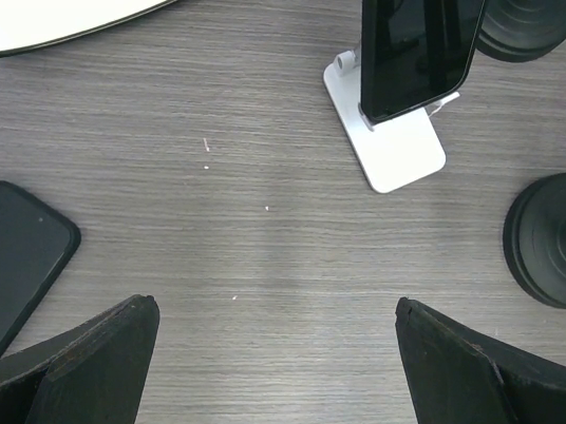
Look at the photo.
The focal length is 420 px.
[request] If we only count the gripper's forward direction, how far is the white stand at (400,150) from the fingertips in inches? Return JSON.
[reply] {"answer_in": 7}
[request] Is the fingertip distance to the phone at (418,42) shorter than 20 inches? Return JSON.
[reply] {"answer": true}
